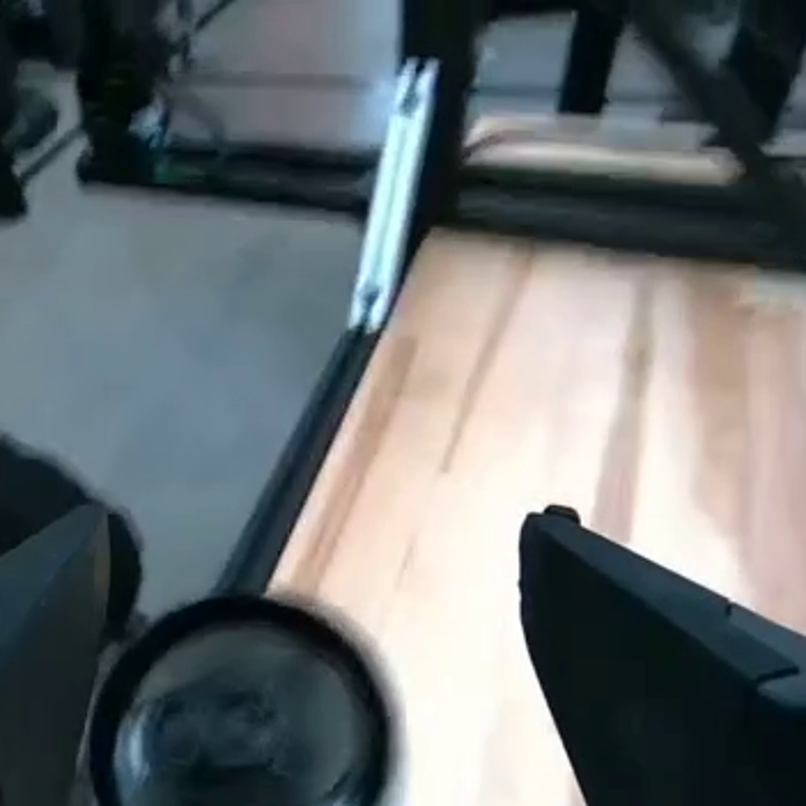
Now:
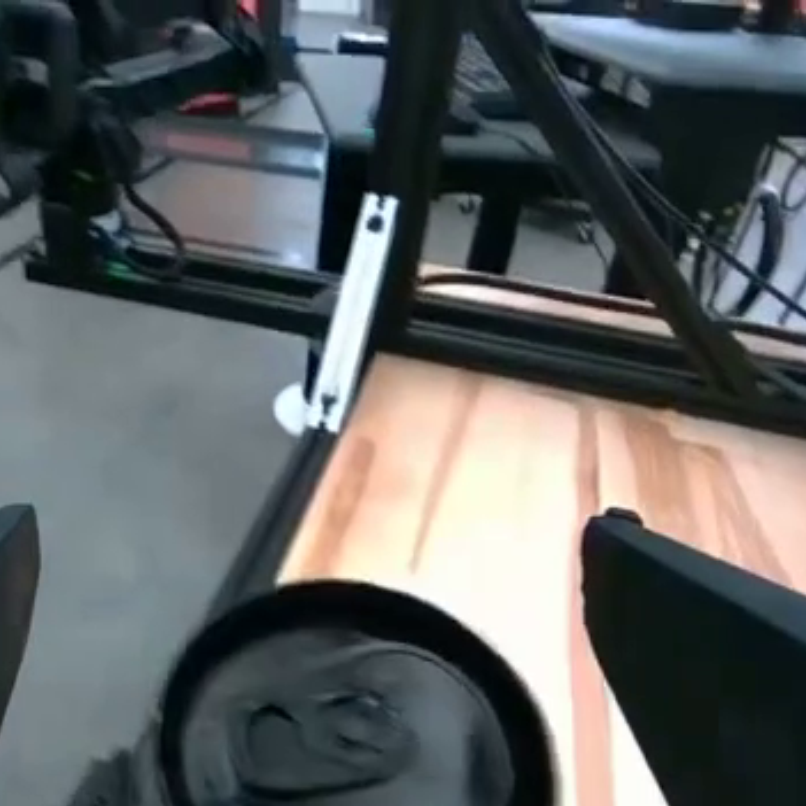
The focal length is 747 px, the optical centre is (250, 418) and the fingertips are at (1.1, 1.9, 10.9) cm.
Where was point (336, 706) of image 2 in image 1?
[229, 707]
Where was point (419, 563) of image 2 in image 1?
[452, 462]
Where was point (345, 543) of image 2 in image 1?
[382, 445]
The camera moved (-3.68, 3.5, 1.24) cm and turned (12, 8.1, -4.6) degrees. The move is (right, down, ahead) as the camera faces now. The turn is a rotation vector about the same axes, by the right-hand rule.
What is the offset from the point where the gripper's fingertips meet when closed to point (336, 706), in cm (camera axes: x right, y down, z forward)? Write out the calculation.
In image 1: (229, 707)
Lens distortion: small
Without the rotation = (229, 707) rotated by (-12, -8.1, 4.6) degrees = (80, 906)
Shift in x = 80 - 336 = -256 px
Pixels from centre = 80 - 250 = -170 px
Depth = (focal length * move right - pixels from centre * move ahead) / shift = (747 * (-3.68) - (-170) * 1.24) / (-256) = (-2748.96 - (-210.8)) / (-256) = -2538.16 / (-256) = 9.9 cm
Right of the camera = (x - centre x) * depth / focal length = (336 - 250) * 9.9 / 747 = 1.1 cm
Down from the camera = (y - centre y) * depth / focal length = (706 - 418) * 9.9 / 747 = 3.8 cm
Offset = (right, down, depth) - fingertips = (1.1, 3.8, 9.9) - (1.1, 1.9, 10.9) = (0.0, 1.9, -1.0) cm
Is that point where the fingertips would close? maybe
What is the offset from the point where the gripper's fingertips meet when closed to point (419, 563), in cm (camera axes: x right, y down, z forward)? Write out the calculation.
In image 1: (452, 462)
Lens distortion: small
Without the rotation = (452, 462) rotated by (-12, -8.1, 4.6) degrees = (337, 632)
Shift in x = 337 - 419 = -82 px
Pixels from centre = 337 - 250 = 87 px
Depth = (focal length * move right - pixels from centre * move ahead) / shift = (747 * (-3.68) - 87 * 1.24) / (-82) = (-2748.96 - 107.88) / (-82) = -2856.84 / (-82) = 34.8 cm
Right of the camera = (x - centre x) * depth / focal length = (419 - 250) * 34.8 / 747 = 7.9 cm
Down from the camera = (y - centre y) * depth / focal length = (563 - 418) * 34.8 / 747 = 6.8 cm
Offset = (right, down, depth) - fingertips = (7.9, 6.8, 34.8) - (1.1, 1.9, 10.9) = (6.8, 4.9, 23.9) cm
Is that point where the fingertips would close? no
